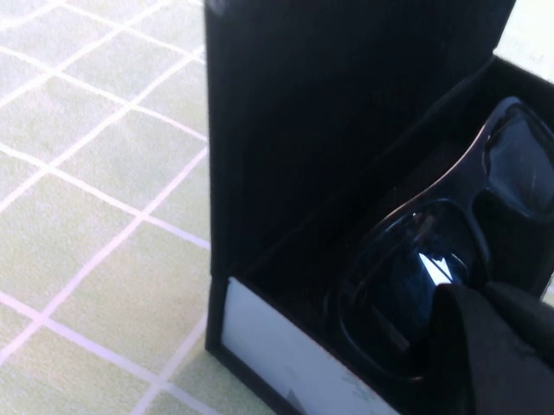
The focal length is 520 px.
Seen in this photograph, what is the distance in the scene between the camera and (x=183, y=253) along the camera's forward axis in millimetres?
173

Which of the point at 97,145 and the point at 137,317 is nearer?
the point at 137,317

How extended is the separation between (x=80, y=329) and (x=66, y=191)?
56 mm

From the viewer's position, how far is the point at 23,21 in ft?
0.824

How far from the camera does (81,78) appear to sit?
0.228 meters

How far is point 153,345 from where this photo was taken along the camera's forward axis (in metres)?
0.151

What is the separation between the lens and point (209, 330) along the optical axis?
143 mm

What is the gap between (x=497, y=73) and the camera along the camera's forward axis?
221 mm

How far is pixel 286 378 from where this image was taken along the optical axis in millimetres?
130

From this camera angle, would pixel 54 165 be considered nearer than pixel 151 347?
No

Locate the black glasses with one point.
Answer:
(433, 260)

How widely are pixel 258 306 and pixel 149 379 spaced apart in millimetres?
44

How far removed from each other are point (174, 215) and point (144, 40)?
115mm

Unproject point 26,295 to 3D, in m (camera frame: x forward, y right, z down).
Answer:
(0.155, -0.073, 0.022)

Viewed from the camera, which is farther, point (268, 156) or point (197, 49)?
point (197, 49)

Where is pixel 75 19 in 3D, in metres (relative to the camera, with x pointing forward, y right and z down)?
(0.258, -0.097, -0.098)

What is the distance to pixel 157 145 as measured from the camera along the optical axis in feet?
0.678

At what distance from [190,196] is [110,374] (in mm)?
71
